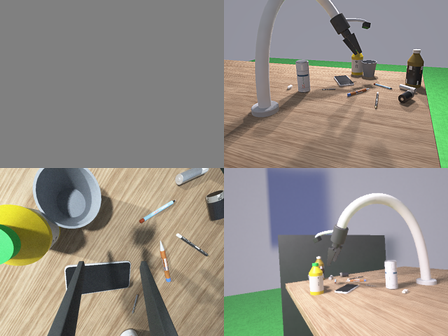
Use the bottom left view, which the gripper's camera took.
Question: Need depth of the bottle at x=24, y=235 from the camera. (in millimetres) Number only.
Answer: 107

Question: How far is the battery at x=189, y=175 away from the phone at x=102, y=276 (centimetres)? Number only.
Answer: 28.1

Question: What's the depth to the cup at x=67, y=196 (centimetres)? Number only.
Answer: 21.0

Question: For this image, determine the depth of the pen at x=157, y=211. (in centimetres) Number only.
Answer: 26.2

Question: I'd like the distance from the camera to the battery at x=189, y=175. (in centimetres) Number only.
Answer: 24.7

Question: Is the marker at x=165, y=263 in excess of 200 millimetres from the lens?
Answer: Yes

